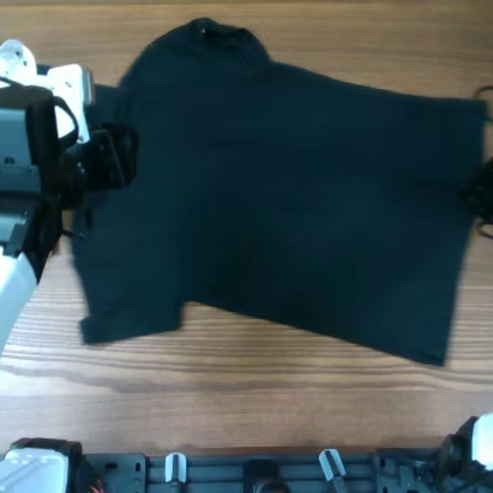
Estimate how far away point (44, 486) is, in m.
0.630
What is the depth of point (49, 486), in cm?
64.2
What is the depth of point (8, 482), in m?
0.552
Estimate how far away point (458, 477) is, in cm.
70.0
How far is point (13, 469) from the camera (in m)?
0.593
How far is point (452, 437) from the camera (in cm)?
71.7
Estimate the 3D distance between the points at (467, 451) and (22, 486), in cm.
46.6
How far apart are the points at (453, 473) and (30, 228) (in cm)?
53.7
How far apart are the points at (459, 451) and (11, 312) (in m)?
0.509
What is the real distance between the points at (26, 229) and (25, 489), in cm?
25.0
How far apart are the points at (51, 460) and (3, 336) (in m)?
0.216
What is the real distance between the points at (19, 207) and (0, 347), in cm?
11.6
